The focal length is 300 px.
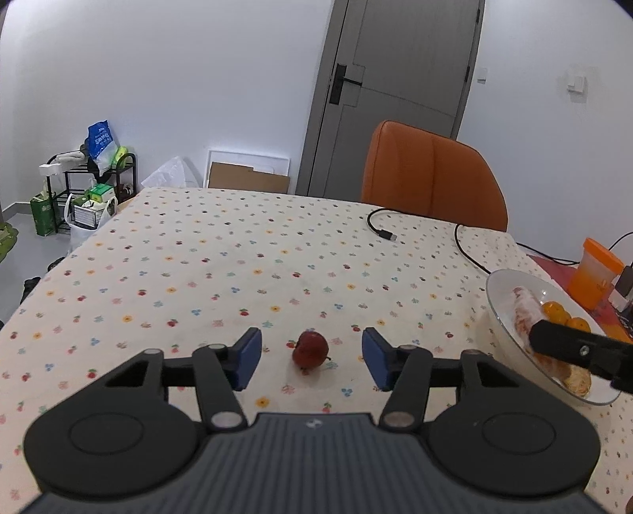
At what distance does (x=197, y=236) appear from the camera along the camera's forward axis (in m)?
0.309

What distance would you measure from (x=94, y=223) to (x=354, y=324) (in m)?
1.517

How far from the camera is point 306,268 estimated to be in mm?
294

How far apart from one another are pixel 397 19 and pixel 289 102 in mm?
811

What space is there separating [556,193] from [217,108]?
5.529 feet

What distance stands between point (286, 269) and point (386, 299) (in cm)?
10.0

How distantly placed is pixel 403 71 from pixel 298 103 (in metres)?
0.626

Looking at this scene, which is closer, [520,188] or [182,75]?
[520,188]

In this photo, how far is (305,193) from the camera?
168.9 cm

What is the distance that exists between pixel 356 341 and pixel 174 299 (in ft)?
0.490

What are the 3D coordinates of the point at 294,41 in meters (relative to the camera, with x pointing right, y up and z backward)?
(-0.105, 1.183, -1.234)

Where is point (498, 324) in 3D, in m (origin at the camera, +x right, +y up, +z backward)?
(0.156, -0.051, -0.210)

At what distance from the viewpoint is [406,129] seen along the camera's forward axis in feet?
1.985

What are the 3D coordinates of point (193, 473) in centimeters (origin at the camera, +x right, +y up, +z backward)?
(-2.2, -3.8, -4.1)

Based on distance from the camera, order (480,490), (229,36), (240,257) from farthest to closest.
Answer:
1. (229,36)
2. (240,257)
3. (480,490)

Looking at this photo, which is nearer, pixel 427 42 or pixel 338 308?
pixel 338 308

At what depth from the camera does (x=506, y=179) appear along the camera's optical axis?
1137 mm

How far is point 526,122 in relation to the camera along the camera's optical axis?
0.960 m

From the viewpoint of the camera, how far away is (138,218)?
12.56 inches

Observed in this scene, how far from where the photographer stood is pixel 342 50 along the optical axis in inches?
49.68

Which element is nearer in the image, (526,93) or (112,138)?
(526,93)

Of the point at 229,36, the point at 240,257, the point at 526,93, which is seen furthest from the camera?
the point at 229,36

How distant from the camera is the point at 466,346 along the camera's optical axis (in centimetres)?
23.0
